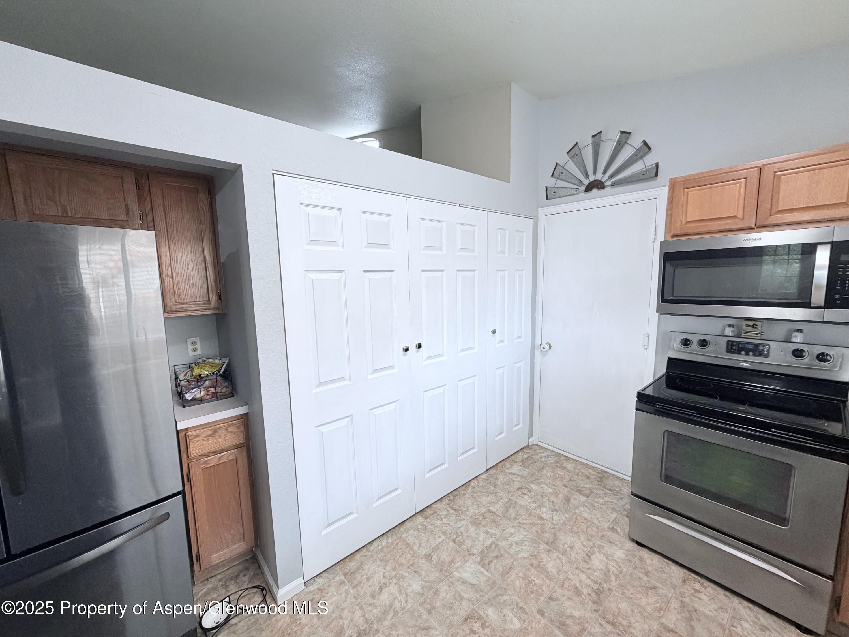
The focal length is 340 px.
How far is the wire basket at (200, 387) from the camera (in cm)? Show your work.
Edge pixels: (175, 385), (233, 385)
True size ≈ 33.7 cm
Size in the image = 233 − 175 = 58 px
Depth = focal length × true size ÷ size in the image = 340 × 33.7 ÷ 58 = 197.6 cm
